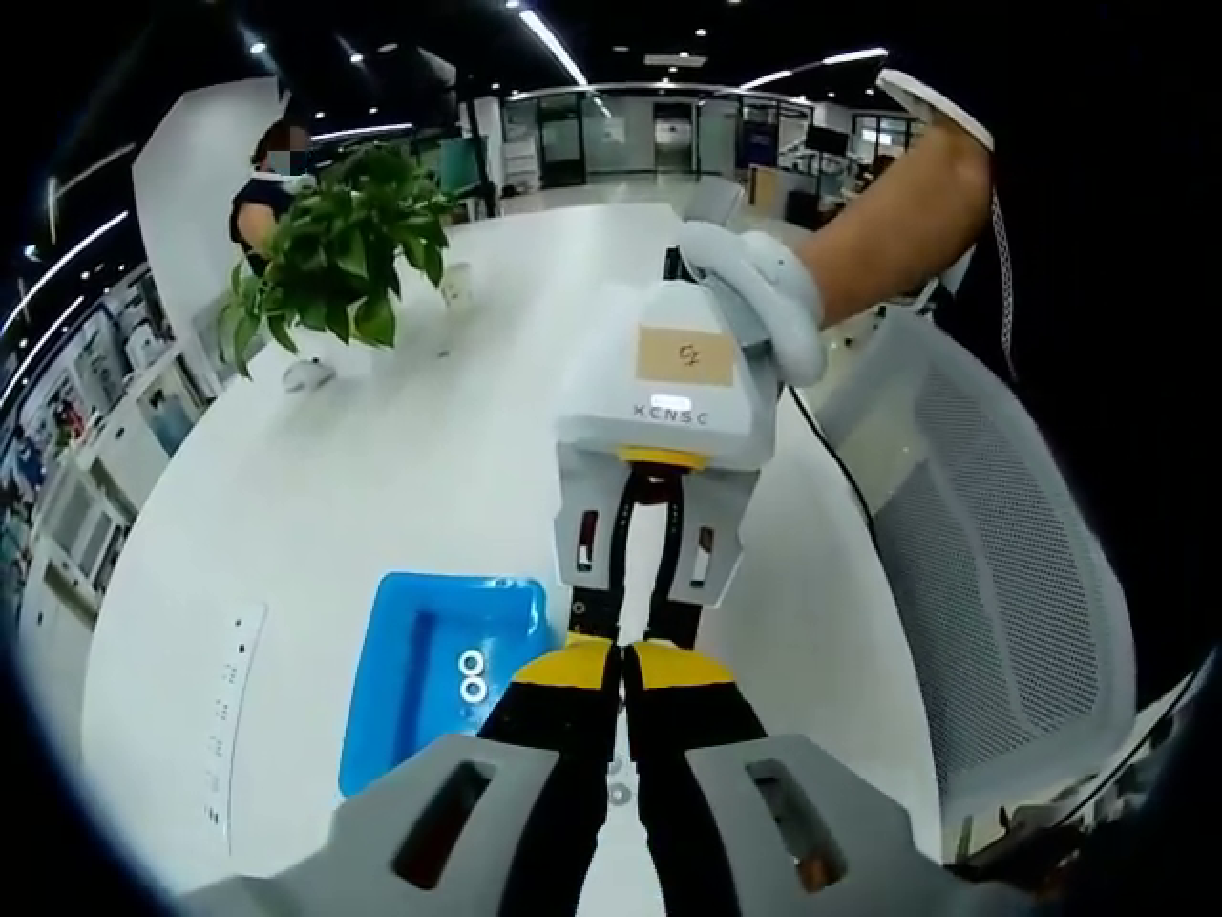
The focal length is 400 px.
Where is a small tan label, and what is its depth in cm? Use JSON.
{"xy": [697, 358], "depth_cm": 10.2}
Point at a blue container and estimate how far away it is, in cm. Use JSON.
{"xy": [447, 639], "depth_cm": 25.8}
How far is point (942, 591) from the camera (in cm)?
25.2
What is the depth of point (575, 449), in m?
0.165
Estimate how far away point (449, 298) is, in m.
0.640
